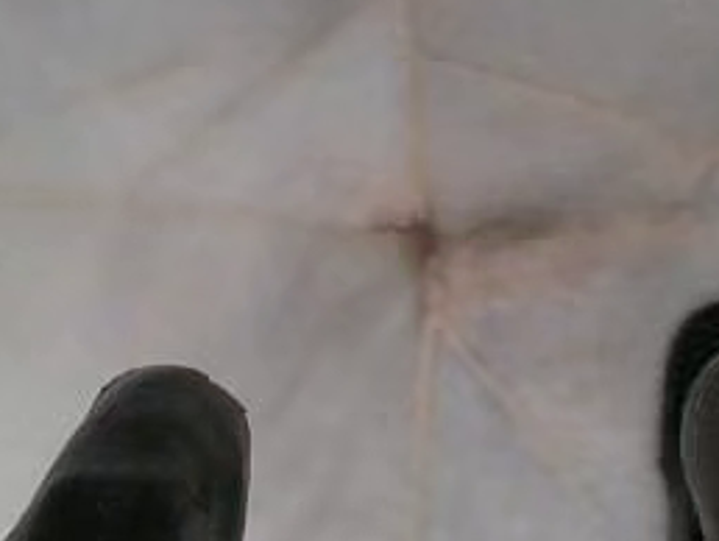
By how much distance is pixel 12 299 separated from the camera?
2.187 ft

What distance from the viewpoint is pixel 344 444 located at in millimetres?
641

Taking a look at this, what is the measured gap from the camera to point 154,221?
2.153 feet

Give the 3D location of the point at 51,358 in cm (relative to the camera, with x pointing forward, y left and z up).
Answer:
(66.4, 17.8, -5.2)

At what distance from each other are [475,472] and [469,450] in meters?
0.013

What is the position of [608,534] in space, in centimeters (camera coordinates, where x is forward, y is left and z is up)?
(62.2, -14.0, -14.8)

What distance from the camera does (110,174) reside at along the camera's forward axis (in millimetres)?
659

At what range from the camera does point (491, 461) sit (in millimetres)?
631

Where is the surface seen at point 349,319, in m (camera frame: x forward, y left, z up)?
(0.642, 0.005, -0.028)

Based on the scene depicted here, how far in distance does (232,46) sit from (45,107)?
113mm

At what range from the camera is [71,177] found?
662 millimetres

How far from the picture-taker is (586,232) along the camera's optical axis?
24.70 inches

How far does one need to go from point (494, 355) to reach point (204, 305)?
16.7 cm

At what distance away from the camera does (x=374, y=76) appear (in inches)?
25.30

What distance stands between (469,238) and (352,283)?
2.76 inches

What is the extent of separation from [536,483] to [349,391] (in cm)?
11.7

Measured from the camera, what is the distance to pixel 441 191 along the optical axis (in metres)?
0.637

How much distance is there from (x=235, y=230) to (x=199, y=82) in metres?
0.085
